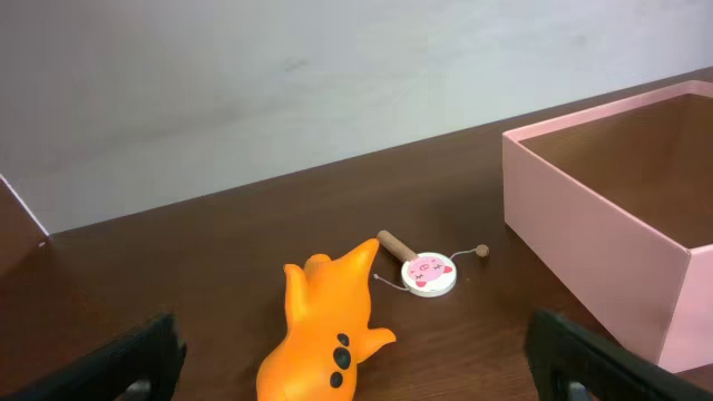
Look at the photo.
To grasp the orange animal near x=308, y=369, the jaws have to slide left.
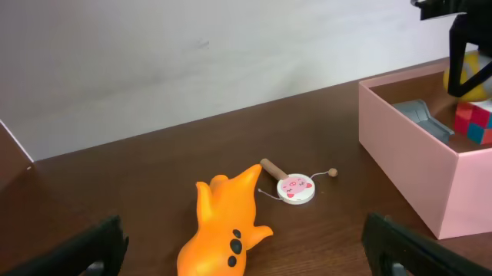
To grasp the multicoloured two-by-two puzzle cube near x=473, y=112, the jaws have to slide right.
